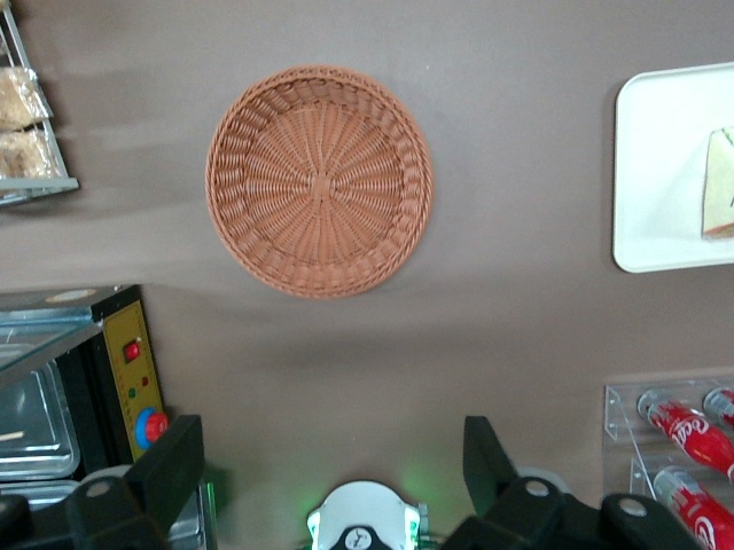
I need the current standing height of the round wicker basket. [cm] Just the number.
5.1
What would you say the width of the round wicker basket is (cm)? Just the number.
29.1
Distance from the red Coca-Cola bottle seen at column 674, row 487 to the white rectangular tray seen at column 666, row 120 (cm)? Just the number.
49.2
